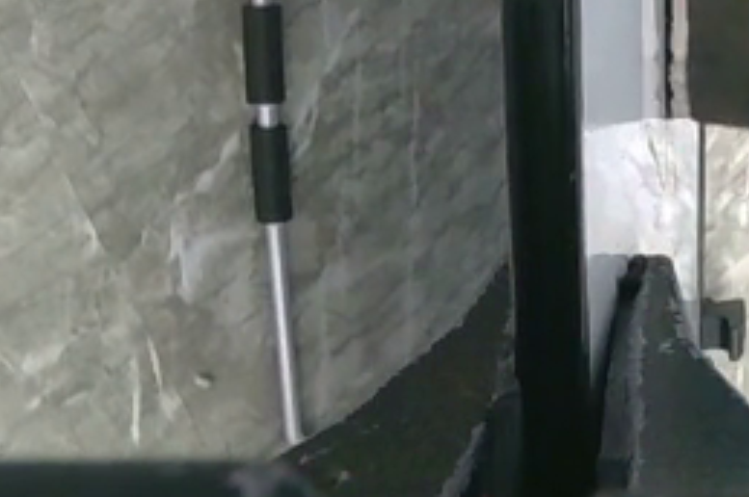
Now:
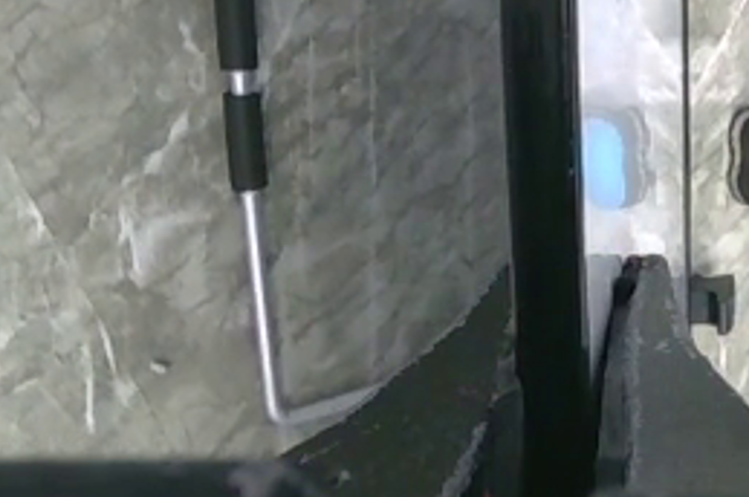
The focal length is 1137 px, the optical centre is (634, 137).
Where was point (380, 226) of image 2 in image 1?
[418, 245]
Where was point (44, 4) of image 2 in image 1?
[106, 25]
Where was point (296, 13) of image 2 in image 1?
[345, 35]
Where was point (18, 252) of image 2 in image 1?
[73, 268]
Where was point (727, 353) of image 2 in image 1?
[744, 373]
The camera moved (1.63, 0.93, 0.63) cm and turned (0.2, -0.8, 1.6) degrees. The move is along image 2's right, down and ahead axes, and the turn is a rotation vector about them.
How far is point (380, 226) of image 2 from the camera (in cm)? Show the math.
In image 1: (418, 245)
Lens distortion: small
Without the rotation = (418, 245) rotated by (-0.2, 0.8, -1.6) degrees = (437, 254)
Shift in x = 437 − 380 = 57 px
Pixels from centre = 437 − 634 = -197 px
Depth = (focal length × move right − pixels from centre × move ahead) ÷ shift = (1137 × 1.63 − (-197) × 0.63) ÷ 57 = (1853.31 − (-124.11)) ÷ 57 = 1977.42 ÷ 57 = 34.7 cm
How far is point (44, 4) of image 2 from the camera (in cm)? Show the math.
In image 1: (106, 25)
Lens distortion: small
Without the rotation = (106, 25) rotated by (-0.2, 0.8, -1.6) degrees = (122, 44)
Shift in x = 122 − 44 = 78 px
Pixels from centre = 122 − 634 = -512 px
Depth = (focal length × move right − pixels from centre × move ahead) ÷ shift = (1137 × 1.63 − (-512) × 0.63) ÷ 78 = (1853.31 − (-322.56)) ÷ 78 = 2175.87 ÷ 78 = 27.9 cm
